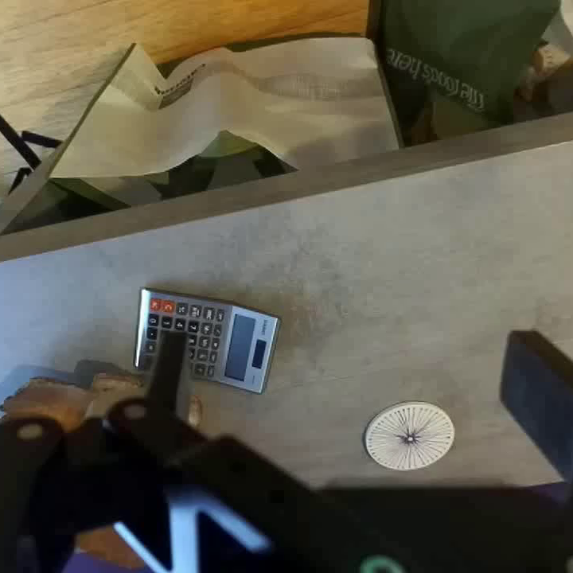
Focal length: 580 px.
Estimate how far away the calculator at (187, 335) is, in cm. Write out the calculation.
Actual size ≈ 14.4 cm
Edge pixels: (138, 326), (272, 353)
Apparent size = sqrt((272 - 138)^2 + (353 - 326)^2) = 137 px
Depth = focal length * actual size / apparent size = 580 * 14.4 / 137 = 61.0 cm
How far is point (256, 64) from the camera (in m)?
1.093
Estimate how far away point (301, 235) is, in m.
0.572
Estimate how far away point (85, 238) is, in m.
0.593
